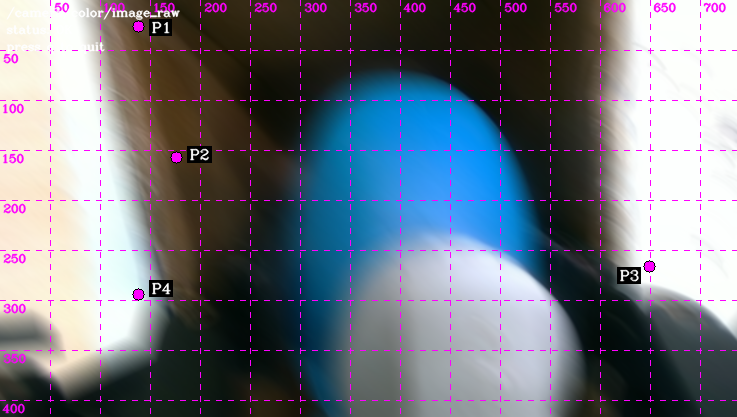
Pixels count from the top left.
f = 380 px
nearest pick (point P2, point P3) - point P2
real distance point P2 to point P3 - 294 millimetres
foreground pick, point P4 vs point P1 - point P1
